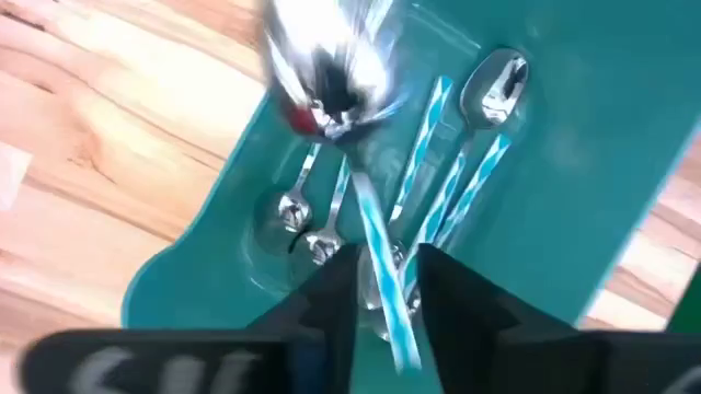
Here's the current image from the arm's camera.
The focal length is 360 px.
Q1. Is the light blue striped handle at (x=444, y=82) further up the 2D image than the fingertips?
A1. Yes.

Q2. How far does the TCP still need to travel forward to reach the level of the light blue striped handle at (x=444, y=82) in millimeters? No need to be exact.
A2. 182 millimeters ahead.

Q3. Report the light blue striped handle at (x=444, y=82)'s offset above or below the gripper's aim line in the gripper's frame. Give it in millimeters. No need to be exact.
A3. Nudge it 45 millimeters up.

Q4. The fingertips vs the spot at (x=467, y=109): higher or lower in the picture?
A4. In the picture, the fingertips appear lower than the spot at (x=467, y=109).

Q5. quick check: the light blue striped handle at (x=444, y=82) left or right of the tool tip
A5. For the light blue striped handle at (x=444, y=82), it's right.

